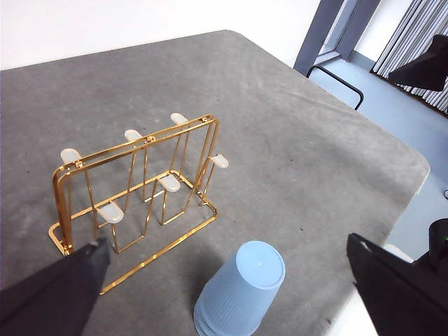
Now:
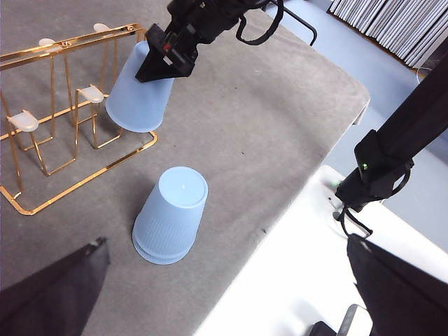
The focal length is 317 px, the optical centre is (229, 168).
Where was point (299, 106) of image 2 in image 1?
[356, 178]
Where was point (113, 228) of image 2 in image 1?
[175, 311]
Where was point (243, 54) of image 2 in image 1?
[297, 126]
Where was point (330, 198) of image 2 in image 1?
hidden
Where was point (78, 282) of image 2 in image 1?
on the gripper
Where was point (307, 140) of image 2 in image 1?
[368, 215]
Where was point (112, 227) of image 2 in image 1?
[175, 311]
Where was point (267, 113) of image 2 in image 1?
[324, 186]
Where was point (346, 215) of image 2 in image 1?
hidden
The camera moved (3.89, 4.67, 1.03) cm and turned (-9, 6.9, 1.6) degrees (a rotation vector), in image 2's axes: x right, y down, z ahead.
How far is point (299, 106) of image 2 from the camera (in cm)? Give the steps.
Same point in image 1: (356, 178)
Lens distortion: small
Without the rotation = (356, 178) rotated by (9, -6.9, -1.6) degrees = (314, 126)
Parallax in y = 126 - 106 = 20 px
Pixels from centre = 126 - 168 = -42 px
Depth = (focal length * move down - pixels from centre * move ahead) / parallax = (317 * 4.67 - (-42) * 1.03) / 20 = (1480.39 - (-43.26)) / 20 = 1523.65 / 20 = 76.2 cm
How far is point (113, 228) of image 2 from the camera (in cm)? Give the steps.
Same point in image 1: (175, 311)
Lens distortion: small
Without the rotation = (175, 311) rotated by (9, -6.9, -1.6) degrees = (142, 259)
Parallax in y = 259 - 228 = 31 px
Pixels from centre = 259 - 168 = 91 px
Depth = (focal length * move down - pixels from centre * move ahead) / parallax = (317 * 4.67 - 91 * 1.03) / 31 = (1480.39 - 93.73) / 31 = 1386.66 / 31 = 44.7 cm
